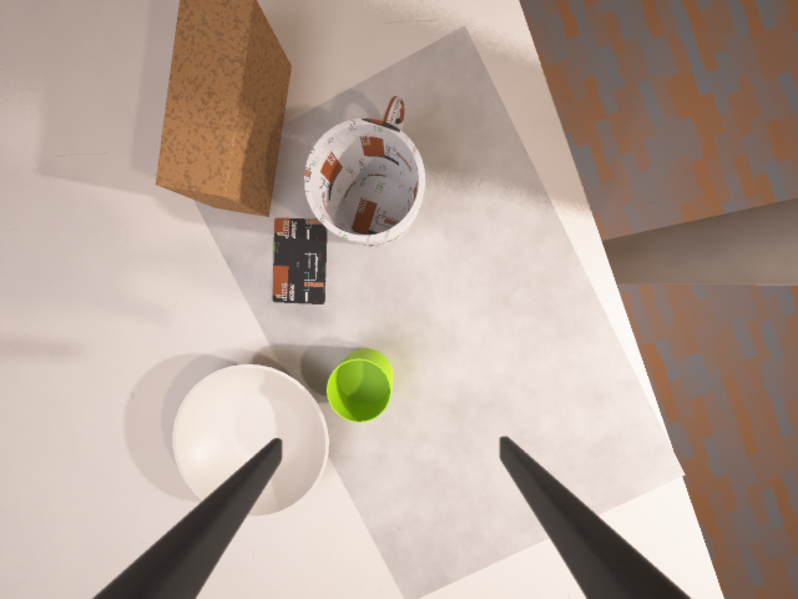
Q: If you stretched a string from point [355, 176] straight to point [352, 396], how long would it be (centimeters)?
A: 21.7
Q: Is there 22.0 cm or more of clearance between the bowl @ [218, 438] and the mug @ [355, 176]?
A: no
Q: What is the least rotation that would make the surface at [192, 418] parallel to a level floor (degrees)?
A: 55
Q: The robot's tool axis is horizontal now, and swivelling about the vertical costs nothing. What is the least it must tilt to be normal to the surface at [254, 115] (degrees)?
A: 0
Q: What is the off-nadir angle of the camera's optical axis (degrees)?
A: 3
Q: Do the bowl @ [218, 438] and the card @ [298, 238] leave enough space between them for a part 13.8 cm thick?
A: no
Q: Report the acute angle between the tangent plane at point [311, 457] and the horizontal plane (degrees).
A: 45
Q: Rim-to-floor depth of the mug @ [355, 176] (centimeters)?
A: 8.9
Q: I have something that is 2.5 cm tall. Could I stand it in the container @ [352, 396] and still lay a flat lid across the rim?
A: yes
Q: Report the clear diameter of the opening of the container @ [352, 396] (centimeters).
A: 5.5
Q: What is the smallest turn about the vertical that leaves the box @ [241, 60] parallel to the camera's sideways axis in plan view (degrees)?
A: 80
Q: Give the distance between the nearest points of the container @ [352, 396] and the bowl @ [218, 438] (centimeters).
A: 1.5
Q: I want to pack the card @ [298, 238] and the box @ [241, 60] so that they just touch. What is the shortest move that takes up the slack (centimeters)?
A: 0.6
